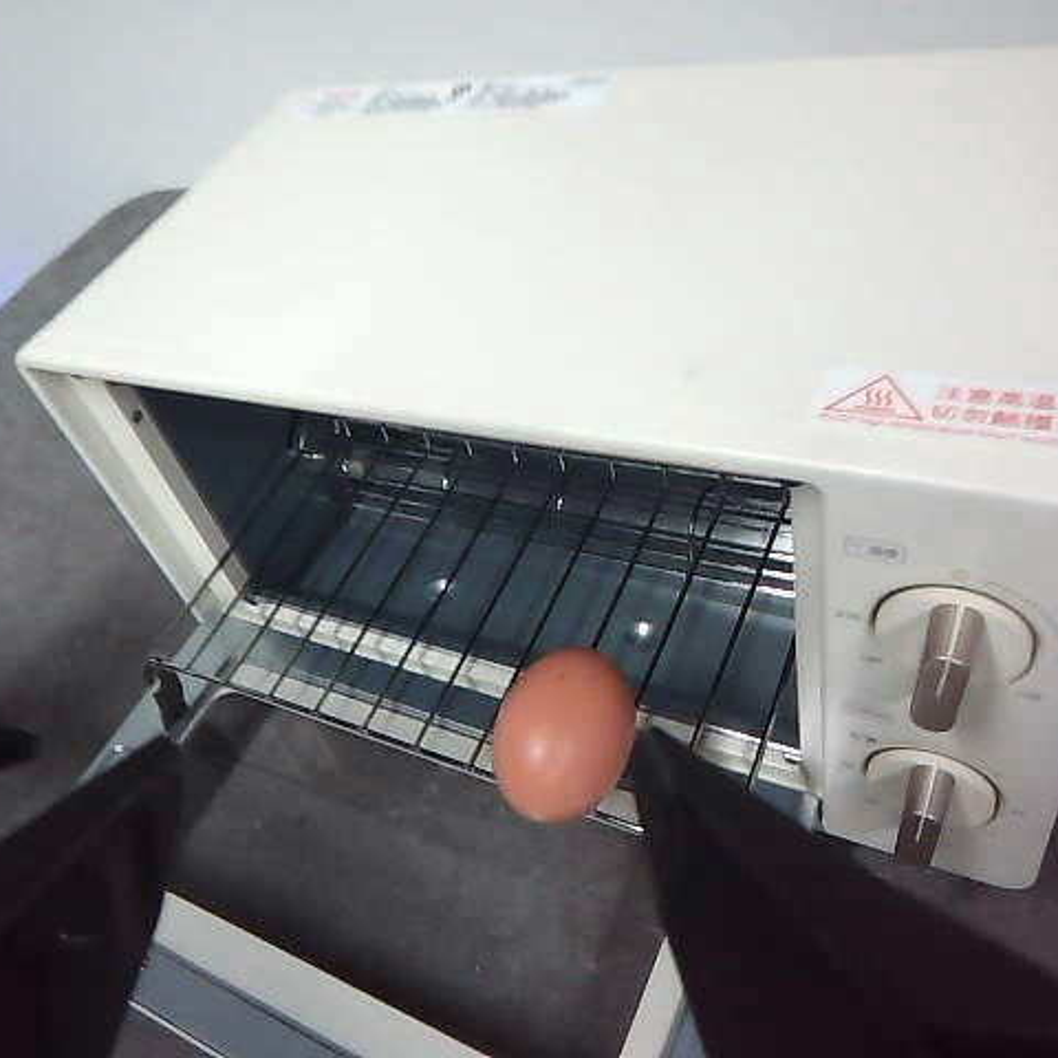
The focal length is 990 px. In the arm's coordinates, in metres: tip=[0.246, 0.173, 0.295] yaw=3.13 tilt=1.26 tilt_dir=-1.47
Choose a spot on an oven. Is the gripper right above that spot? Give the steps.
Oven: pixel (609, 243)
Going straight down, the gripper lands at: (548, 1012)
Offset right in the image ≈ 0.049 m
Offset up in the image ≈ 0.227 m
Image right, in the arm's axes = (cos(yaw), sin(yaw)) = (cos(3.13), sin(3.13)) = (-1.000, 0.012)
Image up, in the arm's axes = (-sin(yaw), cos(yaw)) = (-0.012, -1.000)
Move = offset right × image right + offset up × image up = 0.049 × (-1.000, 0.012) + 0.227 × (-0.012, -1.000) = (-0.052, -0.226) m
Goal = tip + move = (0.246, 0.173) + (-0.052, -0.226) = (0.194, -0.053) m
Distance to move = √((-0.052)² + (-0.226)²) = 0.232 m
Lined up (within 0.02 m)? 0.232 ≥ 0.02, so no
